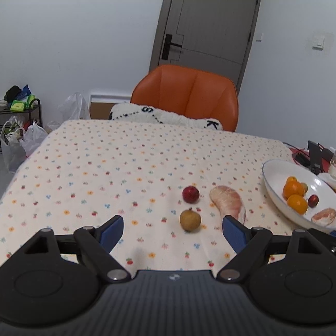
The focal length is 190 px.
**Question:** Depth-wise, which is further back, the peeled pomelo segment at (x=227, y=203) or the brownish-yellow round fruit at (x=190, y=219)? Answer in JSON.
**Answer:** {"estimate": "peeled pomelo segment"}

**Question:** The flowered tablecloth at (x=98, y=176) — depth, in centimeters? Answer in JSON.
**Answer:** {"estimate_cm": 29}

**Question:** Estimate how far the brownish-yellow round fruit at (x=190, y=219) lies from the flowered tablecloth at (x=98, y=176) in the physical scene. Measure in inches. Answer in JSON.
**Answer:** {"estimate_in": 6}

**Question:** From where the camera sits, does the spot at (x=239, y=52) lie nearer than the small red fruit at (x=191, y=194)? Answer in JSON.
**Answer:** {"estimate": false}

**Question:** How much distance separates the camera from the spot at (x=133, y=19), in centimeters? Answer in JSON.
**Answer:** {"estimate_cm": 122}

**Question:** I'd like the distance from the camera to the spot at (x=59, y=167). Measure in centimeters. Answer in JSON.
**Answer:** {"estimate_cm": 29}

